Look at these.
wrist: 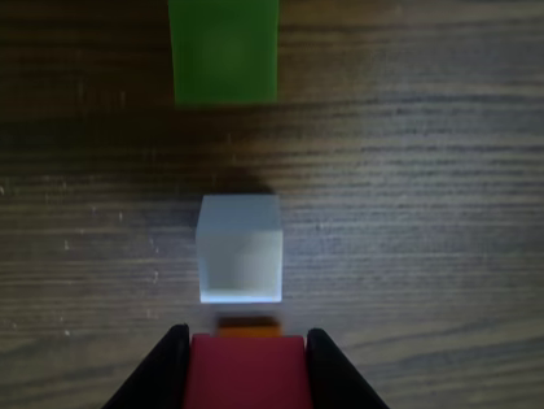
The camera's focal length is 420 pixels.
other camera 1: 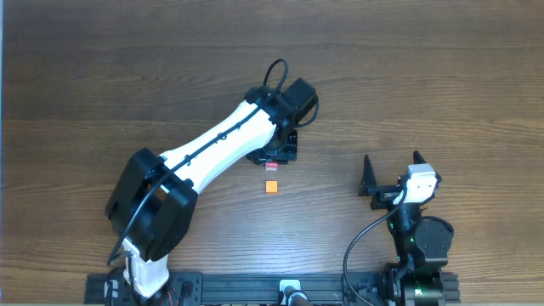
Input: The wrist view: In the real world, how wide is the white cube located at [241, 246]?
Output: 2.5 cm.
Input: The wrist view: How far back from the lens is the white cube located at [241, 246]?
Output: 12.5 cm.
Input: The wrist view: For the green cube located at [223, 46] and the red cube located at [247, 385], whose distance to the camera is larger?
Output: The green cube.
